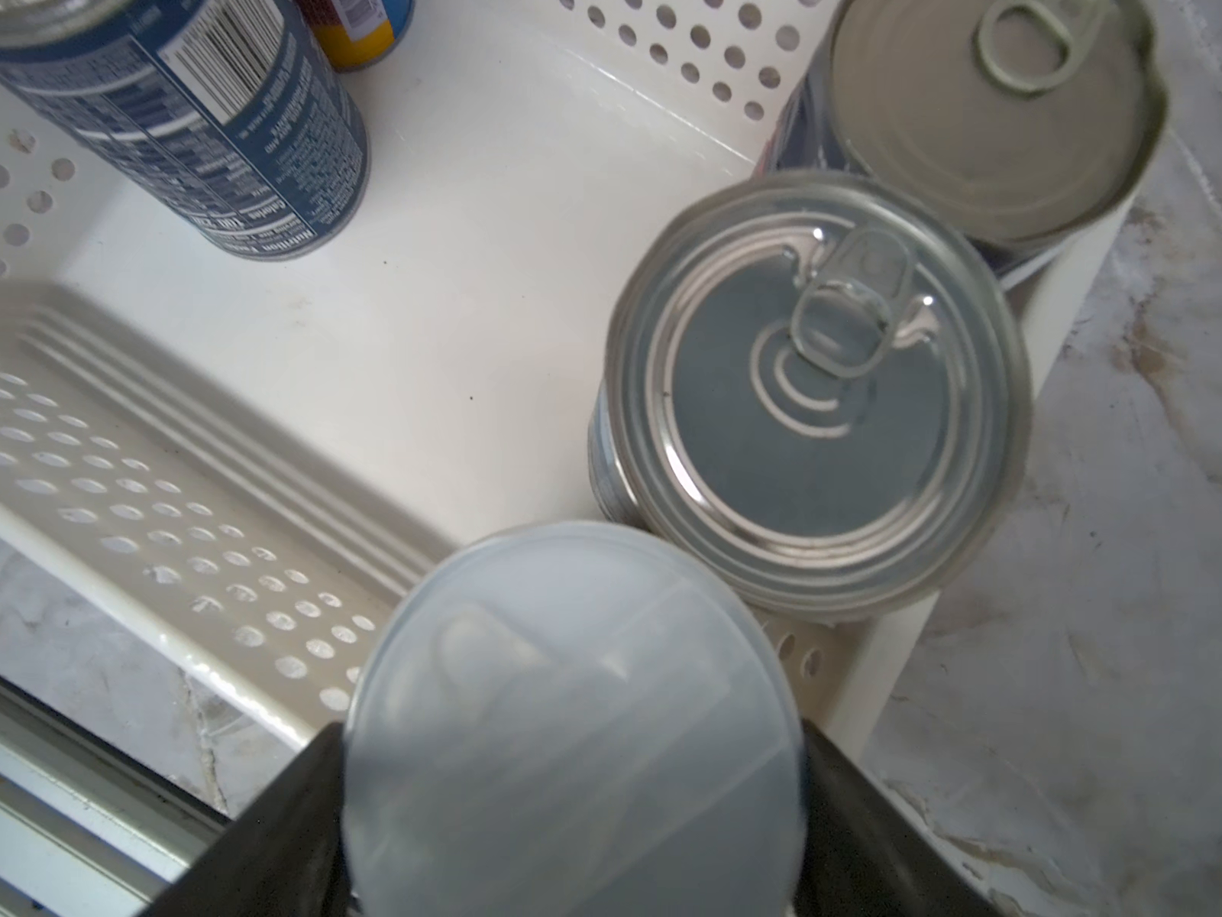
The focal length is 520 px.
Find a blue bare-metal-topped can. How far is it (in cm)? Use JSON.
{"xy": [809, 431], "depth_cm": 10.7}
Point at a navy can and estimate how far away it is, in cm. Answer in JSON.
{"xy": [198, 90], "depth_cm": 14.0}
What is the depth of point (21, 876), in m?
0.20
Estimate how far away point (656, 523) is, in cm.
10.3
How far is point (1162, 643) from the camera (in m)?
0.21
